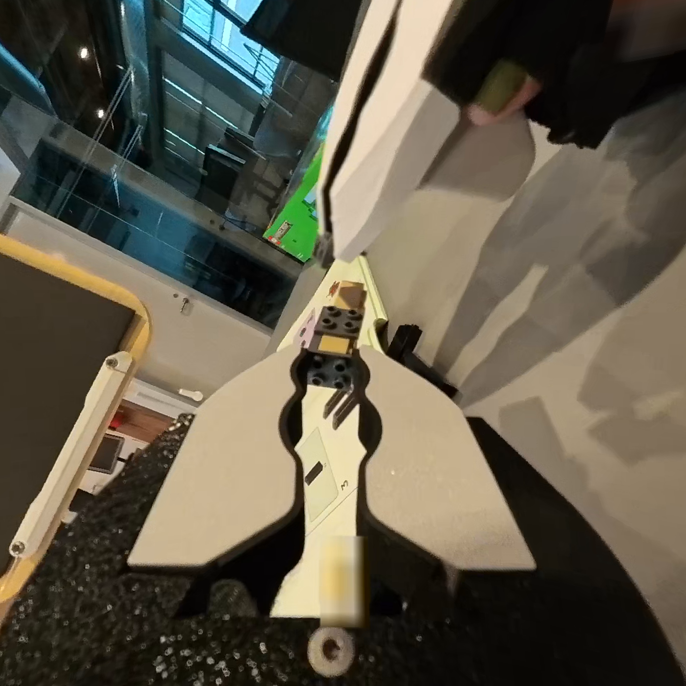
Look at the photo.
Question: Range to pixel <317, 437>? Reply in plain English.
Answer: Pixel <317, 437> sits 26.2 centimeters from the camera.

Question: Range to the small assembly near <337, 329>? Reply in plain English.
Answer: The small assembly near <337, 329> sits 14.3 centimeters from the camera.

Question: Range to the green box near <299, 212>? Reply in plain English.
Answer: The green box near <299, 212> sits 50.0 centimeters from the camera.

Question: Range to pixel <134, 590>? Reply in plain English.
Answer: Pixel <134, 590> sits 5.5 centimeters from the camera.

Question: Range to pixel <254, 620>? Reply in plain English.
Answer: Pixel <254, 620> sits 4.9 centimeters from the camera.

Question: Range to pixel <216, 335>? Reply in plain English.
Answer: Pixel <216, 335> sits 377.6 centimeters from the camera.

